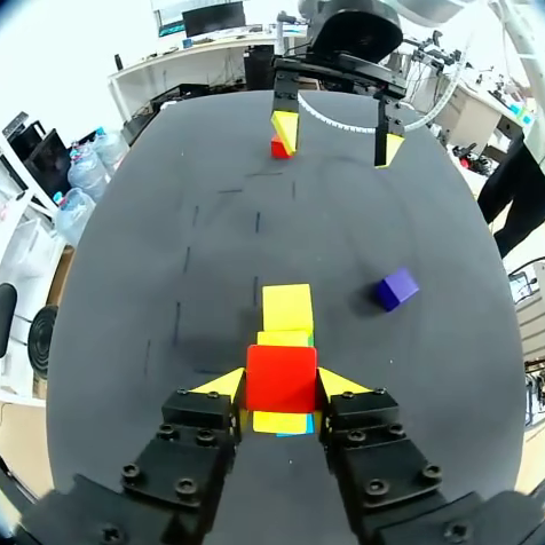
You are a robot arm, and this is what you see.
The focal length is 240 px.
### I'm wondering whether the yellow cube @ (287, 302) is less wide than 1 centimeter.
A. Yes
B. No
B

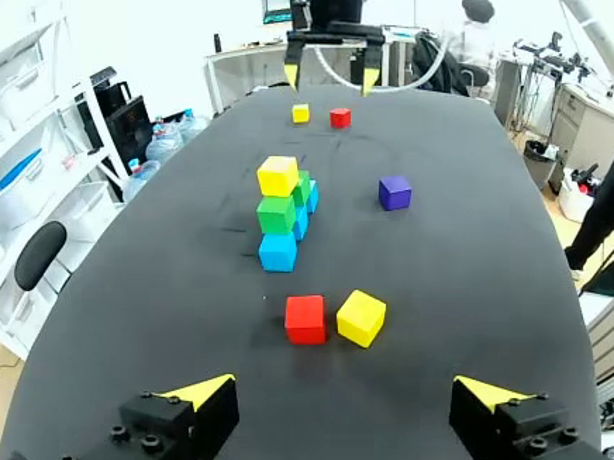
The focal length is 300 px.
### I'm wondering whether the red cube @ (306, 325) is less wide than 5 centimeters.
A. Yes
B. No
A

